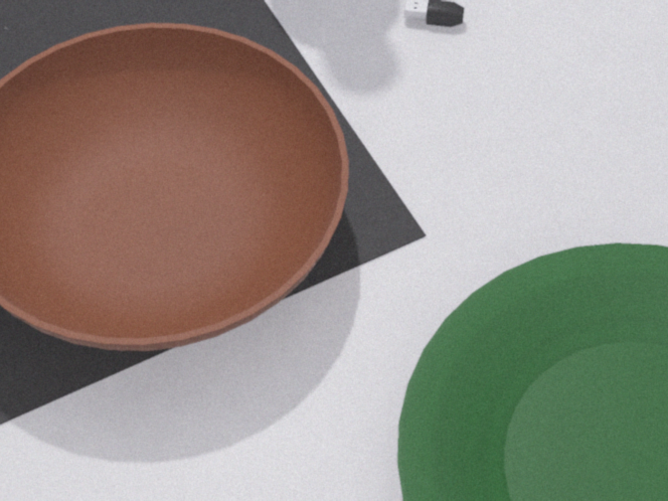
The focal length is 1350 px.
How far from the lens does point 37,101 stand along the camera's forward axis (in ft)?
2.137

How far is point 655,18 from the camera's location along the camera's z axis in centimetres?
72.5

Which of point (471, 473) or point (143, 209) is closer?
point (471, 473)

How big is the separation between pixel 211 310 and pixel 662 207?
8.87 inches

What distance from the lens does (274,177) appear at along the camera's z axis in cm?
64.9

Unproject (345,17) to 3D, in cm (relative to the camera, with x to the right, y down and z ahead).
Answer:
(0.6, -12.5, 72.4)

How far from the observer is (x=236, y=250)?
2.076 ft

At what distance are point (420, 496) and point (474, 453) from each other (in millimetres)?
33

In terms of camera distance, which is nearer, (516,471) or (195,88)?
(516,471)

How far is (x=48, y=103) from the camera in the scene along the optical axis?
25.79 inches

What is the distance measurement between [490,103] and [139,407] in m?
0.240

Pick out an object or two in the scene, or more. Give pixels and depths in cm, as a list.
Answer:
- plug [435,12]: 71.1 cm
- bowl [145,186]: 65.4 cm

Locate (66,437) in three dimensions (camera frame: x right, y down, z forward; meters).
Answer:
(-0.115, 0.081, 0.584)

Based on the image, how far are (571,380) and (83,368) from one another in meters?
0.216

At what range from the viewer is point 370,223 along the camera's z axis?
0.647m

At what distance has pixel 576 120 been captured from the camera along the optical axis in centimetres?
68.4

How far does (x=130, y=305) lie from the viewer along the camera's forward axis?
615 millimetres
